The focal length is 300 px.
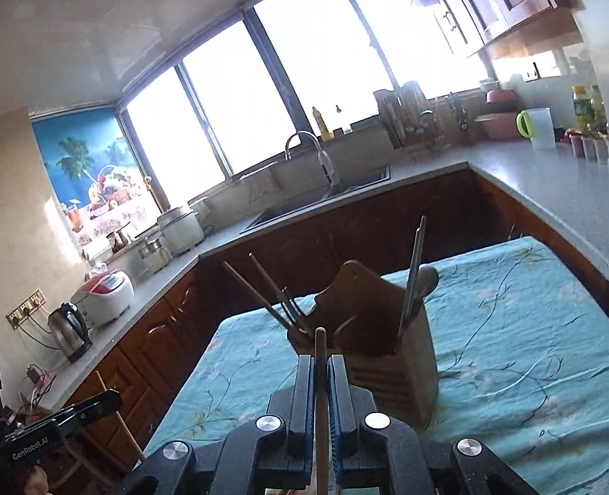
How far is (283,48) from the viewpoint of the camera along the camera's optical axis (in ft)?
5.649

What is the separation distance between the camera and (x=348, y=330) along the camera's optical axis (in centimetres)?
30.0

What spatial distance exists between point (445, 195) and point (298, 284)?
2.717 ft

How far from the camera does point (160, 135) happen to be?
216.1 centimetres

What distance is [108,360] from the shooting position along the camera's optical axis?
92.8 centimetres

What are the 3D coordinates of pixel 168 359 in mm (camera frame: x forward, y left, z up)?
(1199, 620, -488)

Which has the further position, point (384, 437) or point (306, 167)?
point (306, 167)

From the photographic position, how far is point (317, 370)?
0.118 m

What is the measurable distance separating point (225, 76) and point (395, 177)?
58.46 inches

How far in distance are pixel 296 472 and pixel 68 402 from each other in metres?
1.125

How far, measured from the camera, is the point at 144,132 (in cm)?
217.8

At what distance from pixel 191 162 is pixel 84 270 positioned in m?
1.160

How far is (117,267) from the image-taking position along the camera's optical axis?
1637mm

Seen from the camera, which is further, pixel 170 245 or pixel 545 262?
pixel 170 245

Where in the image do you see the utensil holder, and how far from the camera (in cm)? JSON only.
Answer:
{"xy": [380, 336], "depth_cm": 30.2}

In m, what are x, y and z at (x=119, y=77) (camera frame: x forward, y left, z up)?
(1.792, 1.458, 1.399)

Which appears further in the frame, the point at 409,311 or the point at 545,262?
the point at 545,262

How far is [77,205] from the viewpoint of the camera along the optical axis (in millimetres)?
1587
